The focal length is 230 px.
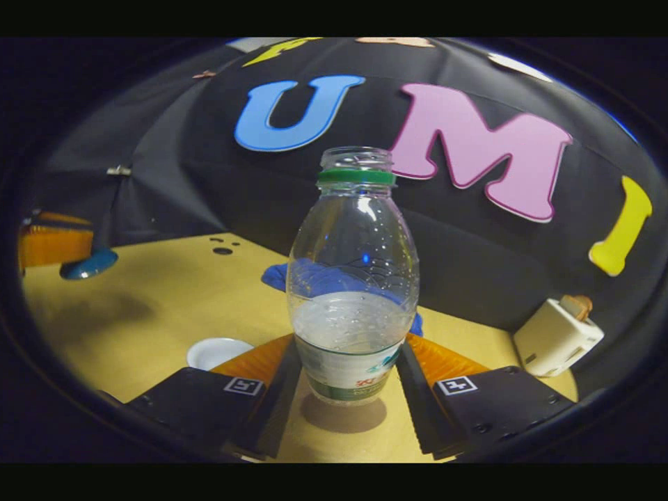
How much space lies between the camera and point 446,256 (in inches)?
19.64

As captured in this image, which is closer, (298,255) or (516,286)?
(298,255)

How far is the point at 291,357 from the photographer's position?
11.0 centimetres

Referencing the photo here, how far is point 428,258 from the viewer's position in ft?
1.699

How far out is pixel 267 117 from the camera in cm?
58.9

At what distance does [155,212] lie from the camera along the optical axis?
0.587m

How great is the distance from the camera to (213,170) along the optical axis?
61.6cm

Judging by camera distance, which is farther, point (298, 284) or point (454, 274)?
point (454, 274)

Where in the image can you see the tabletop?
(181, 292)

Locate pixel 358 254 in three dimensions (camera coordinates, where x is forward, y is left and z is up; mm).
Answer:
(91, -10, -1)

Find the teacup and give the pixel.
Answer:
(218, 352)

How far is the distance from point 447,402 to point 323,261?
8.1 centimetres

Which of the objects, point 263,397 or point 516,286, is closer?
point 263,397

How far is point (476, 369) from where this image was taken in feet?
0.263

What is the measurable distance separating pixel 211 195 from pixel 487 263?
811 millimetres

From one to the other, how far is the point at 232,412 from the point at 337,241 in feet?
0.277

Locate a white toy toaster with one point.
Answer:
(557, 337)

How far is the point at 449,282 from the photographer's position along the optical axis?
510 millimetres

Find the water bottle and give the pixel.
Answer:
[353,278]

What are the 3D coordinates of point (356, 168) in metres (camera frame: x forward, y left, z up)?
(0.092, -0.009, 0.040)

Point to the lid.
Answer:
(89, 264)

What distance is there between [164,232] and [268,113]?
552 millimetres
